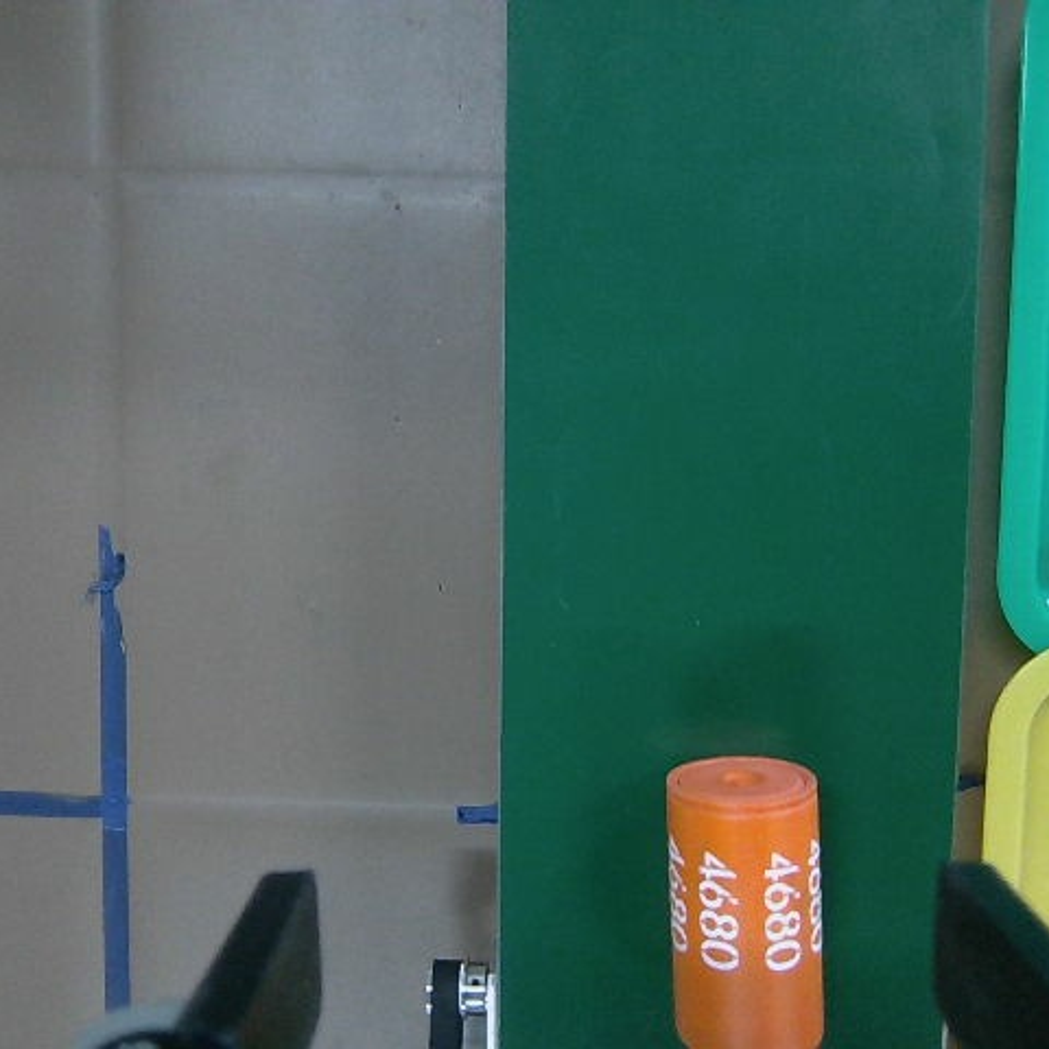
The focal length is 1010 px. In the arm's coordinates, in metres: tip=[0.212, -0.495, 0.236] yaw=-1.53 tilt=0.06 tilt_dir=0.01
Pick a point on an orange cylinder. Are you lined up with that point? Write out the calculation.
Orange cylinder: at (744, 814)
Going straight down, the gripper lands at: (585, 686)
Gap right in the picture ≈ 0.042 m
Gap up in the picture ≈ -0.028 m
Picture right, in the arm's axes = (cos(yaw), sin(yaw)) = (cos(-1.53), sin(-1.53)) = (0.041, -0.999)
Picture up, in the arm's axes = (-sin(yaw), cos(yaw)) = (0.999, 0.041)
Move = gap right * picture right + gap up * picture up = 0.042 * (0.041, -0.999) + (-0.028) * (0.999, 0.041) = (-0.026, -0.043) m
Target = tip + move = (0.212, -0.495) + (-0.026, -0.043) = (0.186, -0.538) m
Distance to move = sqrt((-0.026)^2 + (-0.043)^2) = 0.050 m
Lined up (within 0.02 m)? 0.050 >= 0.02, so no
